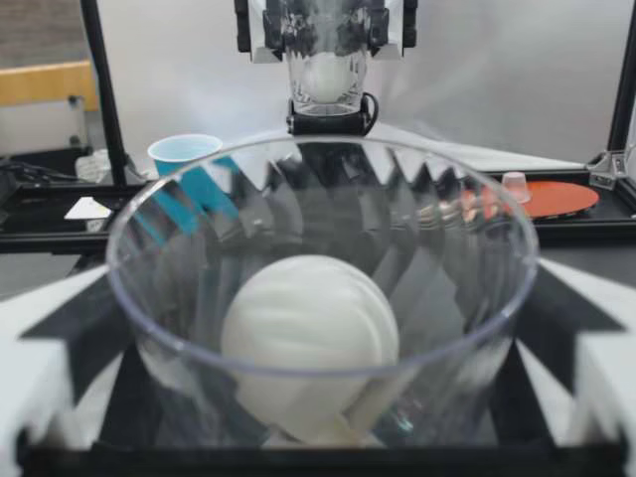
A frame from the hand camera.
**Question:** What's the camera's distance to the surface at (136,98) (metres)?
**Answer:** 0.956 metres

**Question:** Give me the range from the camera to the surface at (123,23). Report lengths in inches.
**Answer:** 35.4 inches

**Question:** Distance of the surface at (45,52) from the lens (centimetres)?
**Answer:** 528.6 centimetres

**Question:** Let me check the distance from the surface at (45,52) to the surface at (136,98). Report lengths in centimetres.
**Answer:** 496.8 centimetres

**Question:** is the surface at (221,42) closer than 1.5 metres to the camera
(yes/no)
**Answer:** yes

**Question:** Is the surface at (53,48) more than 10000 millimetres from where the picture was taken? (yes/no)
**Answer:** no

